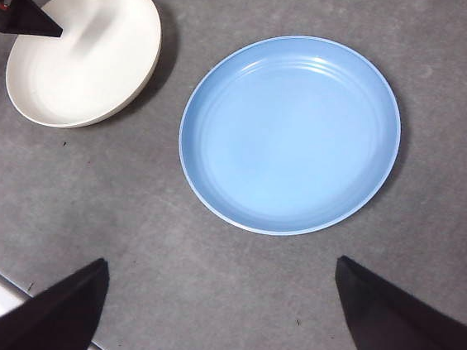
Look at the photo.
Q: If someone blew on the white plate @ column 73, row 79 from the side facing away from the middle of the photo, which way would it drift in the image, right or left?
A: right
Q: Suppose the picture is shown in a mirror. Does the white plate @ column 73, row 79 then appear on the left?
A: no
